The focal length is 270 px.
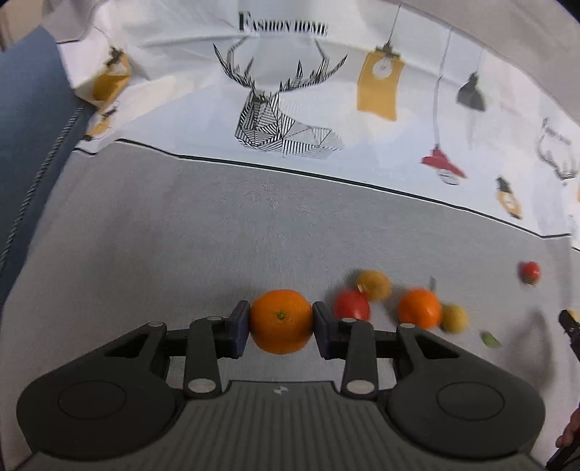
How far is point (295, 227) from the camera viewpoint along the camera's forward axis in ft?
0.811

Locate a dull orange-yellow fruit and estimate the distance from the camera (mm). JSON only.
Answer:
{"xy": [374, 285], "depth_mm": 214}

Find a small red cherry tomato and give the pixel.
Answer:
[530, 272]

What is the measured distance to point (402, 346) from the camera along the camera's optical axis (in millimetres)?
83

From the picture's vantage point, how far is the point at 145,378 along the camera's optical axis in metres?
0.058

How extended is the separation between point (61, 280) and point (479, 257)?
437 millimetres

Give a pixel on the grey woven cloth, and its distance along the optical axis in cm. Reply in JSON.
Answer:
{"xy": [181, 236], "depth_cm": 22.7}

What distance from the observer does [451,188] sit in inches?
11.78

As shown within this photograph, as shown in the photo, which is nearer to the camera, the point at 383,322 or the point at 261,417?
the point at 261,417

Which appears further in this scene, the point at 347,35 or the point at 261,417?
the point at 347,35

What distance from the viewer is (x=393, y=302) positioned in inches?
8.85

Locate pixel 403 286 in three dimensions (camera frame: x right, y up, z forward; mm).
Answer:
(112, -41, 232)

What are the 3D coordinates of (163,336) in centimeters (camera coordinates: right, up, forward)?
(-4.3, -3.4, 8.6)

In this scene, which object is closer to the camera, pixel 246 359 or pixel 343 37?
pixel 246 359

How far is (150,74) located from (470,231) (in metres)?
0.486

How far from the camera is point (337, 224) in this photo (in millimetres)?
254

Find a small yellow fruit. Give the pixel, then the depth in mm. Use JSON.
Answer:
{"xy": [455, 318], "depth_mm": 206}

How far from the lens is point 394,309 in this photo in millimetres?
222

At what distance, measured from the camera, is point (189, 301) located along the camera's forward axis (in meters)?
0.203

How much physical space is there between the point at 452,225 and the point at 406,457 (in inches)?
11.89

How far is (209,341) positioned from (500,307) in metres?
0.317
